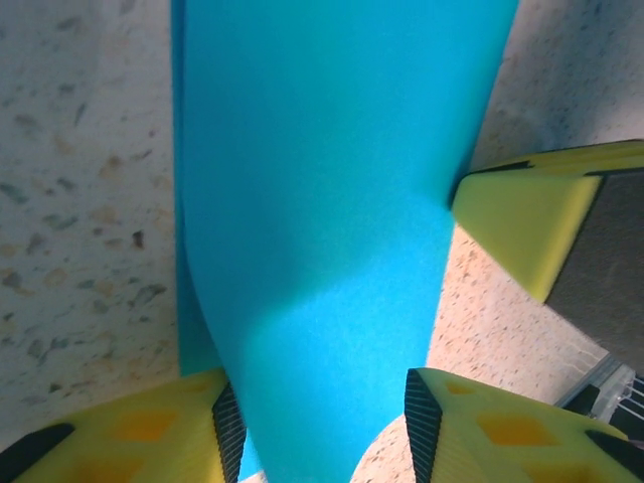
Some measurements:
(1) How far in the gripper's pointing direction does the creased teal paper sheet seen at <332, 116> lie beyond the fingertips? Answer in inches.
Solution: 1
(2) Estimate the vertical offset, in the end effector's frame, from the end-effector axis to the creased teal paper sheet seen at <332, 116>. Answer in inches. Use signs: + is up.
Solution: 2
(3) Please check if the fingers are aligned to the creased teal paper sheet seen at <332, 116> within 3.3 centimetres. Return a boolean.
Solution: False
